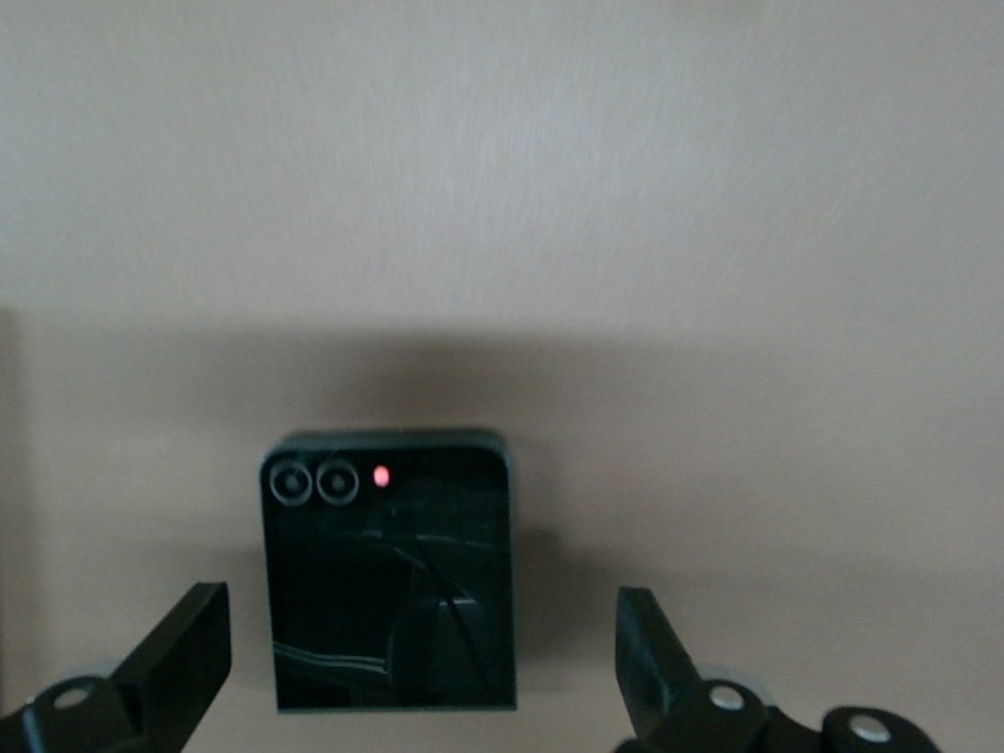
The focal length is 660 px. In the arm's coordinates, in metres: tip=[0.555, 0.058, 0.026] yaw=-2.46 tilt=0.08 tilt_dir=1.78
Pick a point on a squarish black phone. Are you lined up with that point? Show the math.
Squarish black phone: at (392, 570)
Going straight down, the gripper lands at: (431, 569)
Offset right in the image ≈ -0.011 m
Offset up in the image ≈ 0.000 m
Image right, in the arm's axes = (cos(yaw), sin(yaw)) = (cos(-2.46), sin(-2.46)) = (-0.777, -0.630)
Image up, in the arm's axes = (-sin(yaw), cos(yaw)) = (0.630, -0.777)
Move = offset right × image right + offset up × image up = -0.011 × (-0.777, -0.630) + 0.000 × (0.630, -0.777) = (0.009, 0.007) m
New position = tip + move = (0.555, 0.058) + (0.009, 0.007) = (0.564, 0.065) m
Length of the move = √(0.009² + 0.007²) = 0.011 m
Lined up (within 0.02 m)? 0.011 < 0.02, so yes
